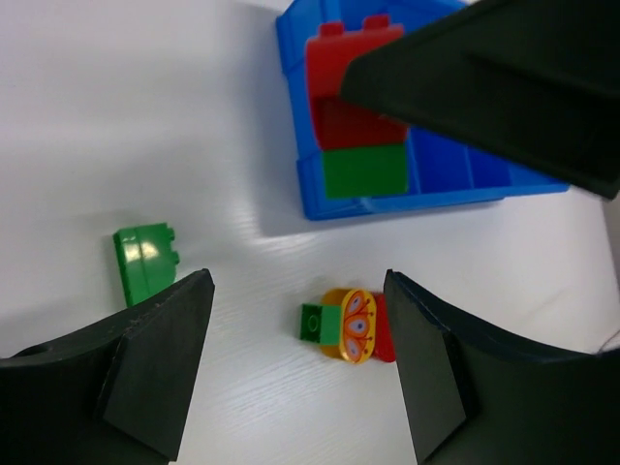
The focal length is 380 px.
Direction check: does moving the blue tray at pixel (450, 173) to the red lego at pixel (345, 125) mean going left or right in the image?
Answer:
left
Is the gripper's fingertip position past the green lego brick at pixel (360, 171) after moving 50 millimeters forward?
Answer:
yes
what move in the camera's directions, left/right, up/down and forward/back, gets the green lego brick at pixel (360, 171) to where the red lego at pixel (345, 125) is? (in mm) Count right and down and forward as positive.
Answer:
(-7, -14, -10)
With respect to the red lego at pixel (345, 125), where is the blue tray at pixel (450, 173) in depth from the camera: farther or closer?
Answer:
farther
